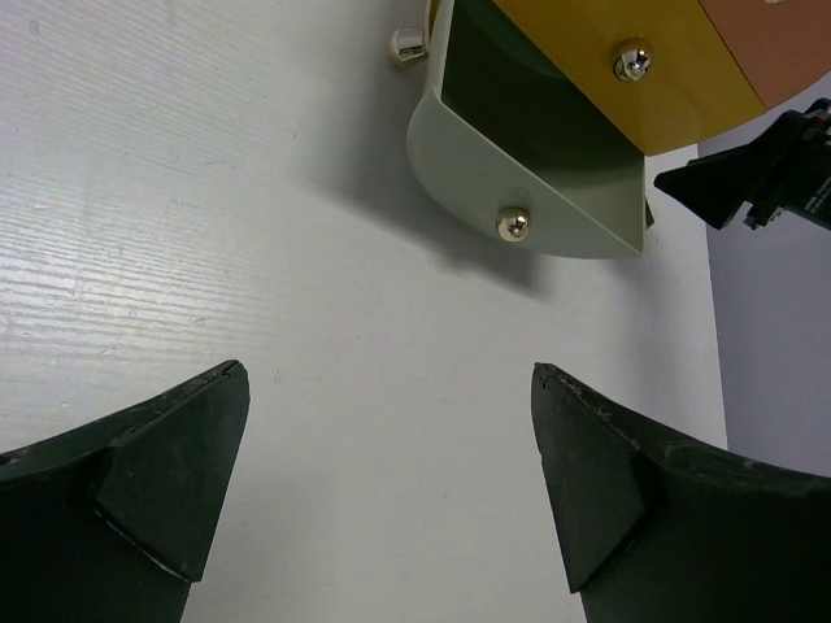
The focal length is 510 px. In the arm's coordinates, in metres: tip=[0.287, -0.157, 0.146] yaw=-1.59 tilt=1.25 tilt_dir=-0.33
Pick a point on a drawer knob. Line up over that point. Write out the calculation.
Drawer knob: at (632, 61)
Spot straight below the gripper: (209, 398)
Gap right in the image ≈ 0.166 m
Gap up in the image ≈ 0.193 m
Image right, in the arm's axes = (cos(yaw), sin(yaw)) = (cos(-1.59), sin(-1.59)) = (-0.019, -1.000)
Image up, in the arm's axes = (-sin(yaw), cos(yaw)) = (1.000, -0.019)
Move = gap right × image right + gap up × image up = 0.166 × (-0.019, -1.000) + 0.193 × (1.000, -0.019) = (0.190, -0.170) m
Goal = tip + move = (0.287, -0.157) + (0.190, -0.170) = (0.477, -0.327) m
Distance to move = √(0.190² + (-0.170)²) = 0.255 m
Lined up already (within 0.02 m)? 0.255 ≥ 0.02, so no
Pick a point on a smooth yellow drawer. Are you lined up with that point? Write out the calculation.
Smooth yellow drawer: at (694, 96)
Spot straight below the gripper: (209, 398)
Gap right in the image ≈ 0.229 m
Gap up in the image ≈ 0.195 m
Image right, in the arm's axes = (cos(yaw), sin(yaw)) = (cos(-1.59), sin(-1.59)) = (-0.019, -1.000)
Image up, in the arm's axes = (-sin(yaw), cos(yaw)) = (1.000, -0.019)
Move = gap right × image right + gap up × image up = 0.229 × (-0.019, -1.000) + 0.195 × (1.000, -0.019) = (0.191, -0.233) m
Goal = tip + move = (0.287, -0.157) + (0.191, -0.233) = (0.478, -0.390) m
Distance to move = √(0.191² + (-0.233)²) = 0.301 m
Lined up (within 0.02 m)? 0.301 ≥ 0.02, so no
